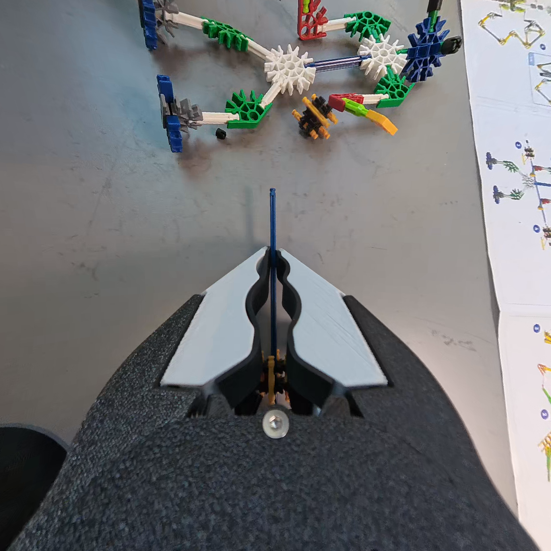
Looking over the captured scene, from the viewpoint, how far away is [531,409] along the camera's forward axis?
0.169 meters

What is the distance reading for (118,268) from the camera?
0.465 ft

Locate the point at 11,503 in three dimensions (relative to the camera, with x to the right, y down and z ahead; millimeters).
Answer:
(-117, 101, 102)

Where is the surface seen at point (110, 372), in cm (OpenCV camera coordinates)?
(-9.4, 5.5, 13.2)

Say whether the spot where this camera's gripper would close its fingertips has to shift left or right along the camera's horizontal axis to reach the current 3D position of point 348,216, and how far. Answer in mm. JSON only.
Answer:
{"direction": "right", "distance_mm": 54}

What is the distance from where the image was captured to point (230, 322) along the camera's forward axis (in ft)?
0.274

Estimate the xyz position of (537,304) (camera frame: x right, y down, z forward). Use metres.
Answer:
(0.209, 0.023, 0.184)

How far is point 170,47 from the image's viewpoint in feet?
0.555

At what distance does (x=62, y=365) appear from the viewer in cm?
12.9

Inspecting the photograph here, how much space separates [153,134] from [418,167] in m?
0.202

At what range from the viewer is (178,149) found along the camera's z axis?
0.148 meters

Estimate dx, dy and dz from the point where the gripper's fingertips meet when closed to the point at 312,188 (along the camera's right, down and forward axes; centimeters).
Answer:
(2.8, -5.0, 1.8)

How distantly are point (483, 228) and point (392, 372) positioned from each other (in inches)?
7.61

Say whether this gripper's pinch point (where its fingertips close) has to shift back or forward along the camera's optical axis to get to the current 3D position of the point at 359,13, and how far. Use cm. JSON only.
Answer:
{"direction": "forward", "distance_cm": 3.0}

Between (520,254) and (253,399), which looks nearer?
(253,399)

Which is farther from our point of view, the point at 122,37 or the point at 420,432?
the point at 122,37

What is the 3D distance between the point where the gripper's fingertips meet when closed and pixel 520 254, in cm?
20.4

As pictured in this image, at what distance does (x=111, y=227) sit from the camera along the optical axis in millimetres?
145

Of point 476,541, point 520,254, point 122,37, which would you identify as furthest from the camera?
point 520,254

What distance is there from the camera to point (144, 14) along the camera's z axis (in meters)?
0.148

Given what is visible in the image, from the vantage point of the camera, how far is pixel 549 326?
0.183 metres

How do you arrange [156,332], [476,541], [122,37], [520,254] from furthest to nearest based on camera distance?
1. [520,254]
2. [122,37]
3. [156,332]
4. [476,541]

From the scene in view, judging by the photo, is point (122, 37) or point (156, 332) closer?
point (156, 332)

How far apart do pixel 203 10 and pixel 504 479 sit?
40.5 cm

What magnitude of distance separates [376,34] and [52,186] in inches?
10.19

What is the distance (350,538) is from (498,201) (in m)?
0.258

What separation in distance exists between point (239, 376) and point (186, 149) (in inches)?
6.18
